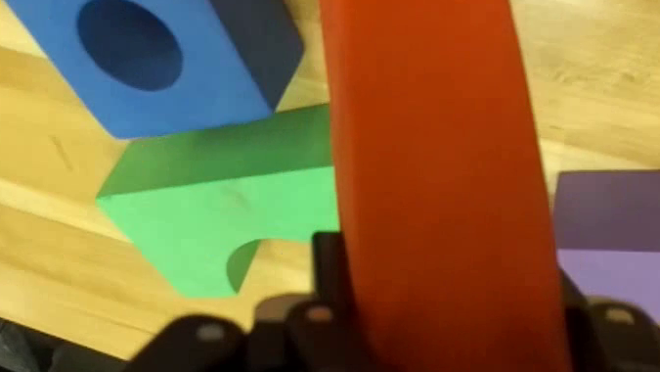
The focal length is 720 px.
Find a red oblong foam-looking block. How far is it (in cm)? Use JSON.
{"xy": [443, 210], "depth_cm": 13.6}
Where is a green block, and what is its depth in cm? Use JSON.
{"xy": [208, 191], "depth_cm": 28.9}
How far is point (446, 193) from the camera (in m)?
0.136
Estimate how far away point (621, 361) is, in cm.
10.5
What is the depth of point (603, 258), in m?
0.242
